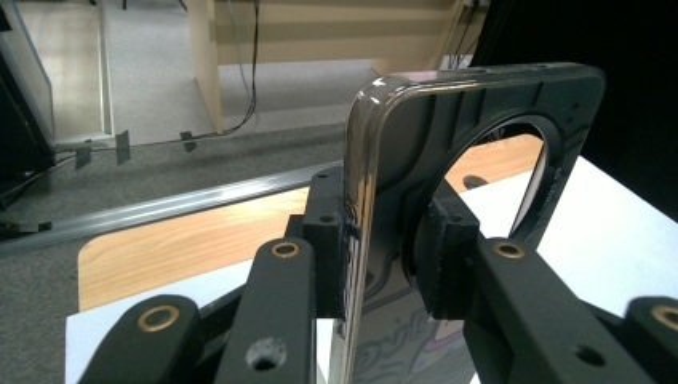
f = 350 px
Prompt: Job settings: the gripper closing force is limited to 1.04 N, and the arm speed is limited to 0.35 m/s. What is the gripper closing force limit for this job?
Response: The gripper closing force limit is 1.04 N.

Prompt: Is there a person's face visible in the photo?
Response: No

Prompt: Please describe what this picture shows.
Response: A black robotic gripper is holding a dark, flat object with rounded corners, a shiny edge and a large round opening above a table, with a carpeted floor and furniture in the background.

Prompt: For this image, determine the depth of the spot at pixel 526,311. (Unit: mm)
Response: 57

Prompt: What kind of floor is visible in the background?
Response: Grey carpet

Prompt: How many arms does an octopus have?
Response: Eight

Prompt: What's the length of the vector from the point at 448,160 to the spot at pixel 629,50, in mm?
Response: 1350

